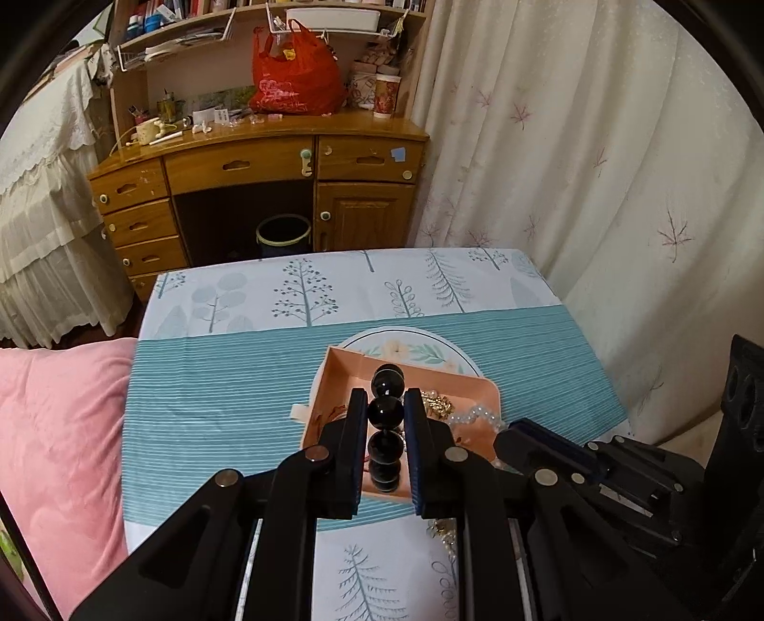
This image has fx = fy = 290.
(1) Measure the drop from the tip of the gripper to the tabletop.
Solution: The drop is 16.5 cm.
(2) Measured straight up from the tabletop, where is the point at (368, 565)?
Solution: It's 0.0 cm up.
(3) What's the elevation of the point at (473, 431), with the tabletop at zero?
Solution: Its height is 3.3 cm.
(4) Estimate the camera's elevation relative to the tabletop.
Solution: It's 28.7 cm up.
